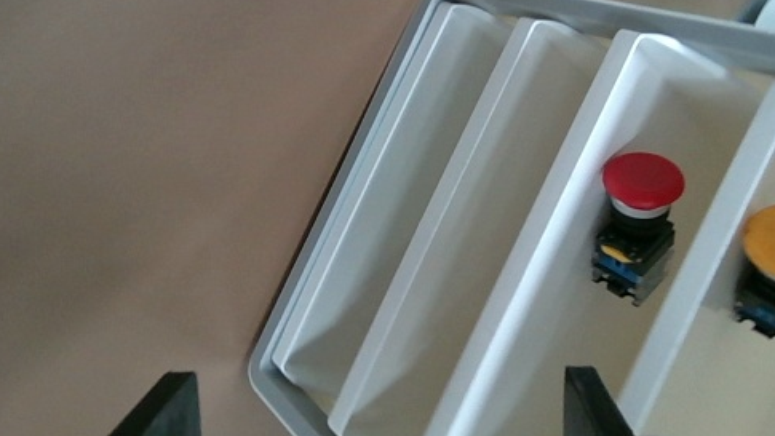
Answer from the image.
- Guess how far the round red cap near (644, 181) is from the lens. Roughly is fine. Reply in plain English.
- Roughly 12 in from the viewpoint.
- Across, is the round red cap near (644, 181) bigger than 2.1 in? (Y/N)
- N
